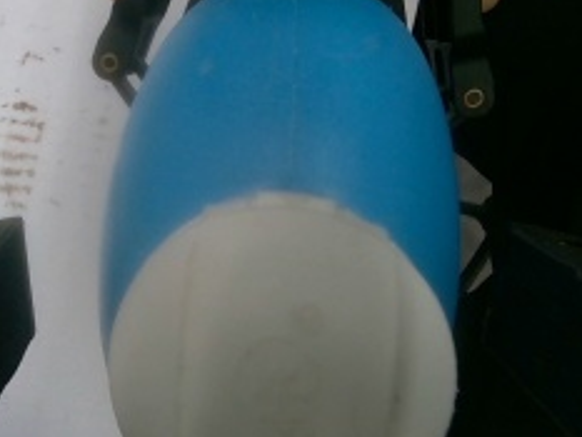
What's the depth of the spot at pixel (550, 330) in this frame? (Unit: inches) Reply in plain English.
The spot at pixel (550, 330) has a depth from the camera of 3.4 inches.
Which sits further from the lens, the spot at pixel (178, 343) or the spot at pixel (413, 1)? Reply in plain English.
In this photo, of the spot at pixel (413, 1) and the spot at pixel (178, 343), the more distant one is the spot at pixel (413, 1).
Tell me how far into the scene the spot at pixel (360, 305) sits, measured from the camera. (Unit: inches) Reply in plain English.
Along the camera's viewing axis, the spot at pixel (360, 305) is 2.7 inches out.
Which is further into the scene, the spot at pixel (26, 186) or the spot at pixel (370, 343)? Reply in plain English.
Checking the spot at pixel (26, 186) against the spot at pixel (370, 343), the farther from the camera turns out to be the spot at pixel (26, 186).
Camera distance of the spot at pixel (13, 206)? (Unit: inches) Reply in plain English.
The spot at pixel (13, 206) sits 13.5 inches from the camera.
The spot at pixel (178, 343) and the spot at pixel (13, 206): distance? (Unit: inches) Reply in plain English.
A straight line from the spot at pixel (178, 343) to the spot at pixel (13, 206) would be 12.8 inches long.
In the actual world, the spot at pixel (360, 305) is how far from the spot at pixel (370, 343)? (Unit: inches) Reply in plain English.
The distance from the spot at pixel (360, 305) to the spot at pixel (370, 343) is 0.2 inches.
